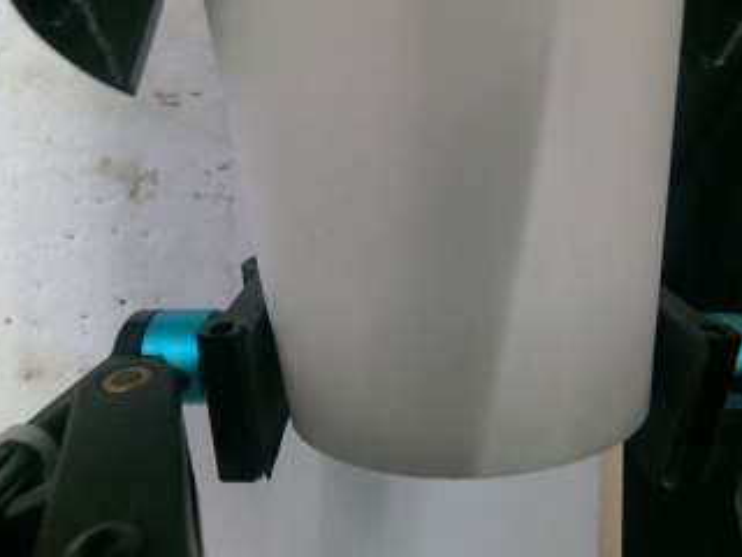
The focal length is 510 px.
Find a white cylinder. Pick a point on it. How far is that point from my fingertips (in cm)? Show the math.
Where the fingertips would meet: pixel (441, 311), depth ≈ 11.4 cm
White cylinder: pixel (450, 124), depth ≈ 5.5 cm
Forward = object depth - fingertip depth = 5.5 - 11.4 = -5.9 cm
Right of the fingertips ≈ -0.4 cm
Down from the fingertips ≈ -2.4 cm
Total distance = √(forward² + right² + down²) = √((-5.9)² + (-0.4)² + (-2.4)²) = 6.4 cm
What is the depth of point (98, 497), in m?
0.049
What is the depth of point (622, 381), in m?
0.070
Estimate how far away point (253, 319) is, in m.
0.077
